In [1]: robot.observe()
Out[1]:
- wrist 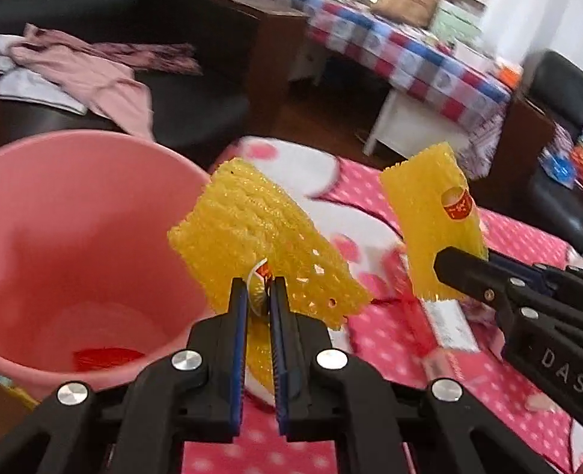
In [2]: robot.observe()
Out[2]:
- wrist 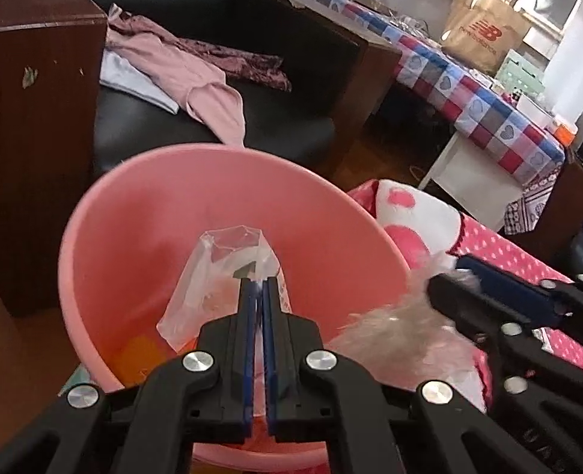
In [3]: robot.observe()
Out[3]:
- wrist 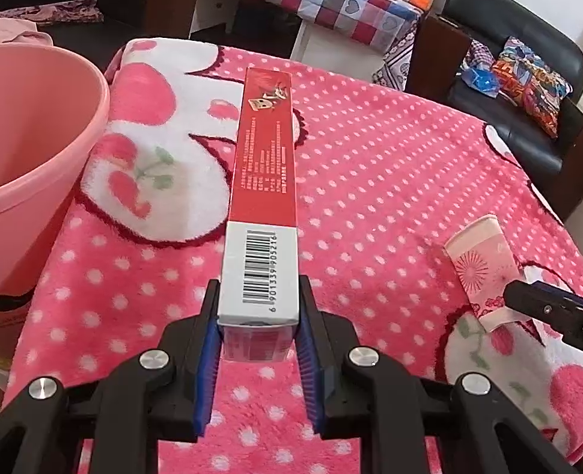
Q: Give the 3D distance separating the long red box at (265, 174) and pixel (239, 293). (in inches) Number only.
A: 1.9
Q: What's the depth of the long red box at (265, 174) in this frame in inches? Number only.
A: 5.2
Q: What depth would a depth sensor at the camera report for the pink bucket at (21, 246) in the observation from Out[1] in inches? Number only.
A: 10.9
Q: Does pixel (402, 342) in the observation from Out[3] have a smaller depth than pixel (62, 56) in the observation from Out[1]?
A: yes
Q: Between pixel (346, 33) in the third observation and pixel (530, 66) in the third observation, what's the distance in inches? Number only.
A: 33.4
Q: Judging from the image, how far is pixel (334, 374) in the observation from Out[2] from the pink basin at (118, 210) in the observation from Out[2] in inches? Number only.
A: 7.5
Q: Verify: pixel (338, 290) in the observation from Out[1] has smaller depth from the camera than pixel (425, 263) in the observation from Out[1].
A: yes
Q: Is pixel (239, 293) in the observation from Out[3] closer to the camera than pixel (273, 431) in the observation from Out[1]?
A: yes
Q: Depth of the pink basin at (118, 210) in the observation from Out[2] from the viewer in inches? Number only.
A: 8.6
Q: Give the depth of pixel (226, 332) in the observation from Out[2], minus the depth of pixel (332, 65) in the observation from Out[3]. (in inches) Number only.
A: -49.9
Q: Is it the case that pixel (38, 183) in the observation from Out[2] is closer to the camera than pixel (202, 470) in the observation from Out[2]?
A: no
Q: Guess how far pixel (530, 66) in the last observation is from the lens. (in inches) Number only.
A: 48.8
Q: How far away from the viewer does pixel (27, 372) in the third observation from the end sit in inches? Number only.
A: 5.5
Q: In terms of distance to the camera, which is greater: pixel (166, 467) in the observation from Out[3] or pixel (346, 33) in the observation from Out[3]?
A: pixel (346, 33) in the observation from Out[3]
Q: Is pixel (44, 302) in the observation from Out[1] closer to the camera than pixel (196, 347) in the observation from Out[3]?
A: no
